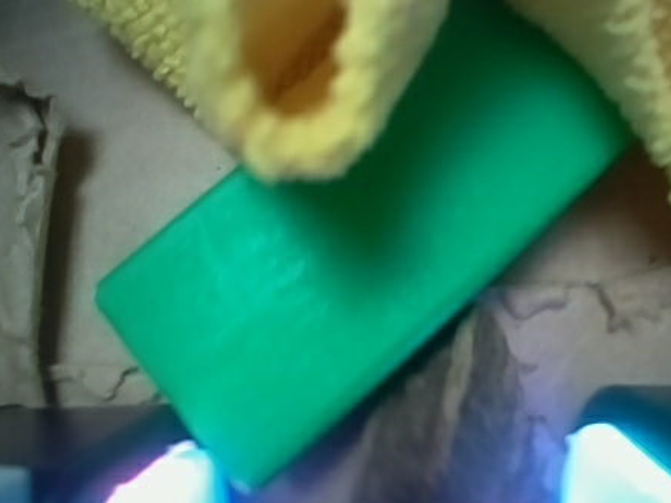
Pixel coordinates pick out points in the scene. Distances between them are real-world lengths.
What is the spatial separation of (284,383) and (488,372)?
0.078 ft

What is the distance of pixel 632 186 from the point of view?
0.06 meters

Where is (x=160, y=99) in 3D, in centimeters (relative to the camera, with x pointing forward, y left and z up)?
(7.2, 2.5, 2.1)

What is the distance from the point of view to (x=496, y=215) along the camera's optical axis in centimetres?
4.9

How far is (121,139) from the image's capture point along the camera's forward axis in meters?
0.07

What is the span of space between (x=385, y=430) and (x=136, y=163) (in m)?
0.05

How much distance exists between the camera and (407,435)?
5.7 centimetres

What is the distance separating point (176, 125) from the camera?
2.76 inches

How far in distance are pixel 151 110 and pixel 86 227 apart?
0.02m

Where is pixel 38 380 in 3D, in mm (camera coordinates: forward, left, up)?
(63, 37, -16)

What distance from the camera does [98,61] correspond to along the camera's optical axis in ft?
0.24

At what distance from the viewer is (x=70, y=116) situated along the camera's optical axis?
0.07 metres

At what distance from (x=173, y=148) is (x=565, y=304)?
0.06 metres

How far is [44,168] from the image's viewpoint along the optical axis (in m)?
0.07

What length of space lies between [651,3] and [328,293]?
0.136 ft

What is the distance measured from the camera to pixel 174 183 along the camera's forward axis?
0.07 meters

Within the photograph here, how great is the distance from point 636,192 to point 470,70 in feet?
0.09

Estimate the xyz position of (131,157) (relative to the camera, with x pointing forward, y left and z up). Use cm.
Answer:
(7.0, 2.8, 1.3)
